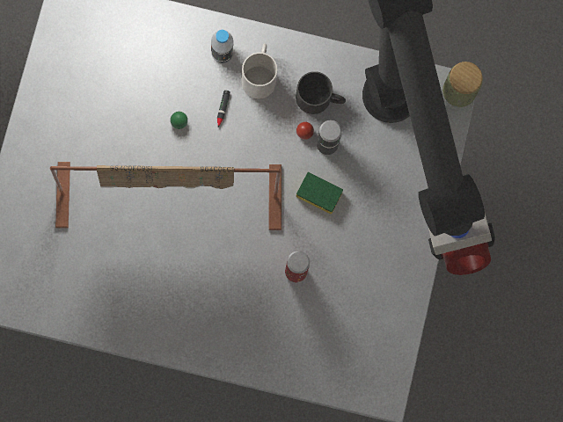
Q: how far away is the spot at column 61, row 180 from the camera in this shot
[metres]
A: Approx. 4.07 m.
Q: Find the depth of the spot at column 186, row 177. [metres]
A: Approx. 3.84 m.
Q: How far off is the can seen at column 297, row 266 from whoever took this picture (metres)?
A: Approx. 3.92 m.
Q: Range to the mug seen at column 316, row 93 (metres)?
A: Approx. 4.14 m.
Q: What is the depth value of the spot at column 399, row 149 (metres)?
A: Approx. 4.12 m.
Q: What depth does the camera see the spot at column 365, row 90 at (metres)?
A: Approx. 4.12 m.
Q: So how far away from us is the marker seen at column 223, row 106 in this picture (metres)?
A: Approx. 4.11 m.
